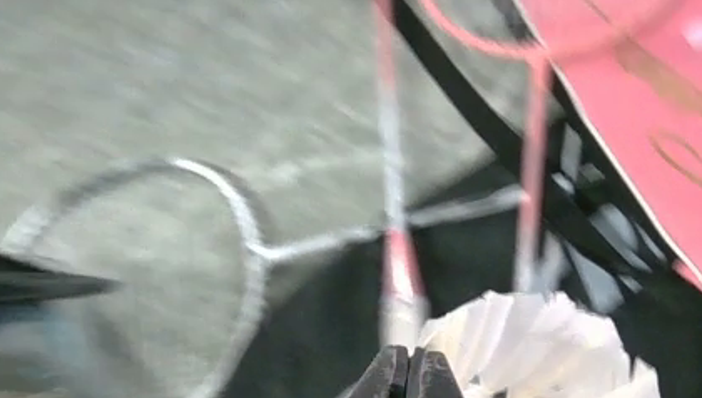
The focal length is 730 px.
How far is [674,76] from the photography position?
0.412 metres

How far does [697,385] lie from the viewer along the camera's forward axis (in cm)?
38.7

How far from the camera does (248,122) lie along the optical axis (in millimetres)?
569

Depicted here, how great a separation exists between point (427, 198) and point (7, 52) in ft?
1.368

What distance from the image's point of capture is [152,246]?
0.565 metres

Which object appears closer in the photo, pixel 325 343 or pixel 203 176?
pixel 325 343

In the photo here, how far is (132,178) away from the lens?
0.593 metres

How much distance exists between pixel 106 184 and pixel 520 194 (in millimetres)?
331

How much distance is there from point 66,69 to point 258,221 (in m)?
0.240

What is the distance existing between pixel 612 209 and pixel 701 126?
74 mm

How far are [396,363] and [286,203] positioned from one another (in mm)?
411

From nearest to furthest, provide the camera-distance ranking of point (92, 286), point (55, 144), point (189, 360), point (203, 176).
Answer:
point (92, 286) < point (189, 360) < point (203, 176) < point (55, 144)

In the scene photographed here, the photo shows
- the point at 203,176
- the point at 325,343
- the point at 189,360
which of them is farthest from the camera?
the point at 203,176

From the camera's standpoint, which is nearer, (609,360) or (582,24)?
(609,360)

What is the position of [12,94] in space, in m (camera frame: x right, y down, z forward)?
(-0.284, -0.086, 0.668)

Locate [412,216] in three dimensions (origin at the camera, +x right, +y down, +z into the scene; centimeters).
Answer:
(4.2, 1.2, 48.4)

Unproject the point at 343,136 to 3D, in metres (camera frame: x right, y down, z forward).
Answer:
(-0.004, -0.044, 0.534)

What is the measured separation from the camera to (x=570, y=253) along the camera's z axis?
1.450 feet

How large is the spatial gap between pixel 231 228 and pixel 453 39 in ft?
0.689

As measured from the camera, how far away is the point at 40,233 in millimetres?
609

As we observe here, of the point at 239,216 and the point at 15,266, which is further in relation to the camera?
the point at 239,216

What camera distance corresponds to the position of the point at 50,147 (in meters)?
0.633

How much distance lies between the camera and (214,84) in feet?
1.942
